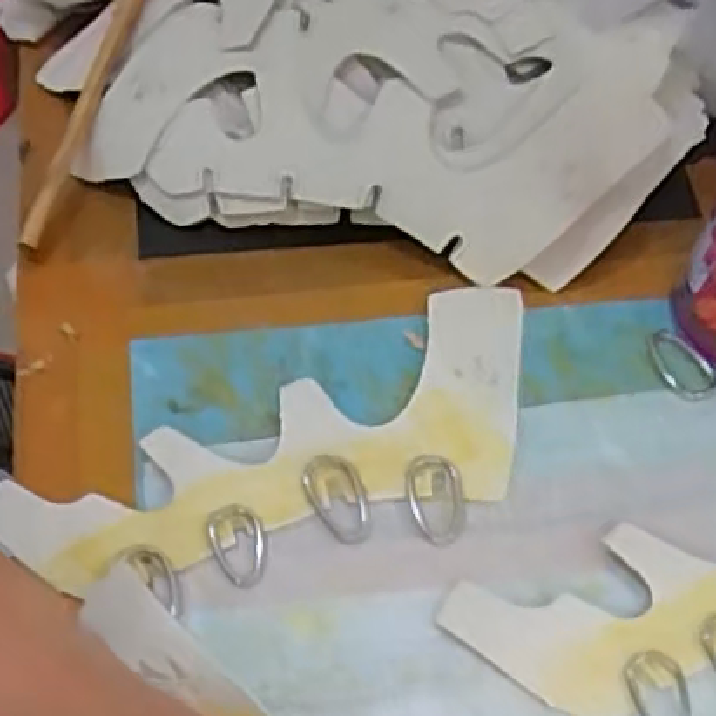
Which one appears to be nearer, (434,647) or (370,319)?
(434,647)

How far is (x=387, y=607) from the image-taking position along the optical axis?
33.6cm

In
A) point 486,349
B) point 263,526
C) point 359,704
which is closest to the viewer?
point 359,704

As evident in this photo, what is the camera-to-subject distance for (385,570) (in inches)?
13.59

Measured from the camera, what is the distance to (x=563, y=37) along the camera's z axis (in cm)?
43.8

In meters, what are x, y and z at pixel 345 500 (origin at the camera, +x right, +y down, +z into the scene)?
(-0.005, 0.053, 0.359)

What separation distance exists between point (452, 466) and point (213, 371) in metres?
0.10

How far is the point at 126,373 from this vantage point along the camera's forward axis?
39.1cm

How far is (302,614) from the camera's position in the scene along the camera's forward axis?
1.091 feet

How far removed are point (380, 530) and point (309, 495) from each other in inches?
1.15

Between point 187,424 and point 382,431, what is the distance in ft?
0.25

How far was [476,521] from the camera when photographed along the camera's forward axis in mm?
359

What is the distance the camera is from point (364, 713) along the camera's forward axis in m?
0.31

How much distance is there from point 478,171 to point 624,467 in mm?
134

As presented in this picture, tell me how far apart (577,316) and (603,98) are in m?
0.09

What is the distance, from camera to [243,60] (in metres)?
0.45

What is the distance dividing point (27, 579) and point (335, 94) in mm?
250

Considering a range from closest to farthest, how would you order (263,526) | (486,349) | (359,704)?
(359,704)
(263,526)
(486,349)

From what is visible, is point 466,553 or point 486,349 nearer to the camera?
point 466,553

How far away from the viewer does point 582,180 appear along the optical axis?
0.41 m

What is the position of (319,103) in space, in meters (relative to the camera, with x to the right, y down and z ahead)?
(-0.018, -0.107, 0.435)

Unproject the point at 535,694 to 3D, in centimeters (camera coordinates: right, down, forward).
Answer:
(5.9, 11.2, 32.1)

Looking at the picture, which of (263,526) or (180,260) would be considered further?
(180,260)
